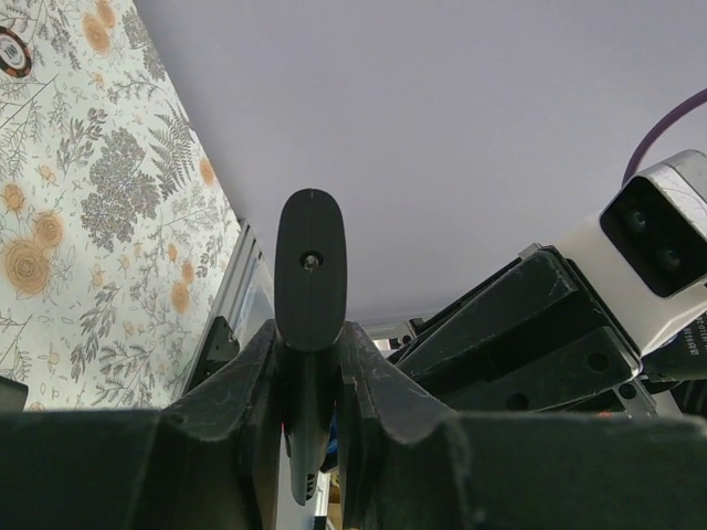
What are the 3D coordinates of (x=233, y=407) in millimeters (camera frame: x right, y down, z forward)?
(-20, 24, 77)

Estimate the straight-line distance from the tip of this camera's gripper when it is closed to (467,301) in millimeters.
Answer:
101

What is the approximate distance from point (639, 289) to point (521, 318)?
0.050 m

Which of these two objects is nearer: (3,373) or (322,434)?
(322,434)

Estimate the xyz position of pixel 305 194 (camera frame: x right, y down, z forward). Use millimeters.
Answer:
(-10, -15, 102)

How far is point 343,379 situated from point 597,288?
0.501 ft

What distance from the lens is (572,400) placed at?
0.612 ft

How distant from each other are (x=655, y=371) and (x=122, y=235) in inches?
18.41

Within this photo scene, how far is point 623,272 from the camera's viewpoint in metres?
0.203

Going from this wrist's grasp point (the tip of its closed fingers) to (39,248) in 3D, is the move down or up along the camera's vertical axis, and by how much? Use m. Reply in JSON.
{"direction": "up", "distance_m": 0.034}

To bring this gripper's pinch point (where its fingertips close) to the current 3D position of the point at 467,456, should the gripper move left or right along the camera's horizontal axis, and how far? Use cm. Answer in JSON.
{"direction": "right", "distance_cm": 2.0}

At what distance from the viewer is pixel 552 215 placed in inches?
31.05

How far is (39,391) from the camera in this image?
353 mm

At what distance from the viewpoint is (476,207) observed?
783 millimetres

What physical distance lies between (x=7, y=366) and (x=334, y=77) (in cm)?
51.8

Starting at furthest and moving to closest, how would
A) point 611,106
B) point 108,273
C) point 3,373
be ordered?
point 611,106 → point 108,273 → point 3,373

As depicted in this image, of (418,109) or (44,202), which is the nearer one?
(44,202)

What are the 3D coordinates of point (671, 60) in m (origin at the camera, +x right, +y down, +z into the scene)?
(0.404, -0.261, 0.630)

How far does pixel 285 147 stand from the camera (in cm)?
72.3

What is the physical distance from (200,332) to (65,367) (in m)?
0.231

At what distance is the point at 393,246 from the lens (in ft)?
2.759

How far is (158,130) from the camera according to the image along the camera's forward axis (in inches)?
22.92

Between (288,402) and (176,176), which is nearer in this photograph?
(288,402)

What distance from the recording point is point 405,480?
1.76 inches

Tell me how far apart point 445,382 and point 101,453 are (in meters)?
0.187

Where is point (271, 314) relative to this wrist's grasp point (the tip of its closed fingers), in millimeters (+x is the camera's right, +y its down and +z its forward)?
(-138, 69, 706)

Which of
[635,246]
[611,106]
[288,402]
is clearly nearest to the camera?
[288,402]
